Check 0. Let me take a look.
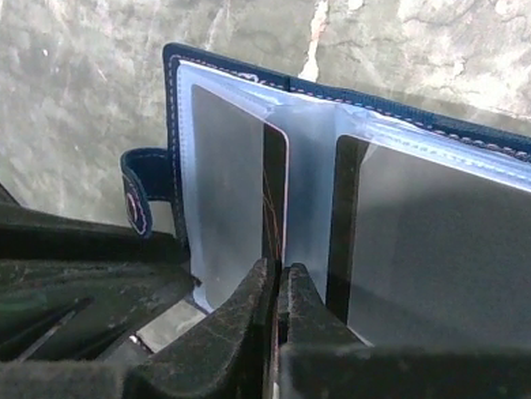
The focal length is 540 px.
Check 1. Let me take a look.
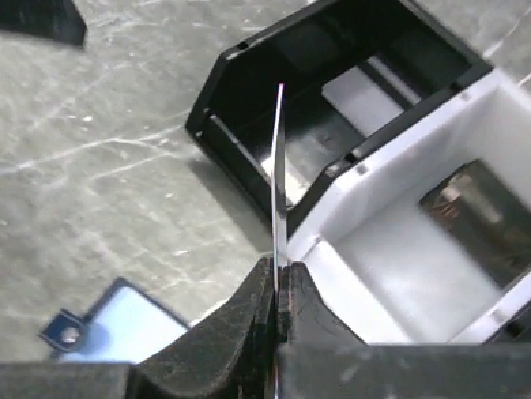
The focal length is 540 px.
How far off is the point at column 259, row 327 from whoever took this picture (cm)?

The point at column 259, row 327 is at a depth of 9.7 centimetres.

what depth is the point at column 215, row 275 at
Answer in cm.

From where the picture was taken, the point at column 215, row 275 is about 37.3 centimetres away.

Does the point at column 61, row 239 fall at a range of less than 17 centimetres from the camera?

No

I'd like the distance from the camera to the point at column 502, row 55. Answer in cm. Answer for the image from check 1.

The point at column 502, row 55 appears at a camera distance of 44.9 centimetres.

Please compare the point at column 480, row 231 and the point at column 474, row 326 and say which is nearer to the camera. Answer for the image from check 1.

Measured from the camera, the closer of the point at column 480, row 231 and the point at column 474, row 326 is the point at column 474, row 326.

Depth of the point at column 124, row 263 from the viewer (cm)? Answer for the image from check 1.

From the look of it, the point at column 124, row 263 is 38.1 centimetres from the camera.

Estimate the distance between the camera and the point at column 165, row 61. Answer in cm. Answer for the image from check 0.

The estimated depth of the point at column 165, row 61 from the camera is 18.3 centimetres.

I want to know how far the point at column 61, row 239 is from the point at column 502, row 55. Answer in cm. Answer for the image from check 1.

The direct distance between the point at column 61, row 239 and the point at column 502, row 55 works out to 38.6 centimetres.

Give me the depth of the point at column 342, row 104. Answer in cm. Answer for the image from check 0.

The range from the camera to the point at column 342, row 104 is 13.3 centimetres.

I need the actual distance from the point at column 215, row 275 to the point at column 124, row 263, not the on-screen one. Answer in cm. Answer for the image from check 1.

In the real scene, the point at column 215, row 275 and the point at column 124, row 263 are separated by 6.5 centimetres, point to point.

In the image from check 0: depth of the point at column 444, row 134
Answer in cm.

The point at column 444, row 134 appears at a camera distance of 11.5 centimetres.

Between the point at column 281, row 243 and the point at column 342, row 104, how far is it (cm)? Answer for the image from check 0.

Straight-line distance, the point at column 342, row 104 to the point at column 281, row 243: 4.5 centimetres.

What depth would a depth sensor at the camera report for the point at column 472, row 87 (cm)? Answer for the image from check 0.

The point at column 472, row 87 lies at roughly 11.2 centimetres from the camera.

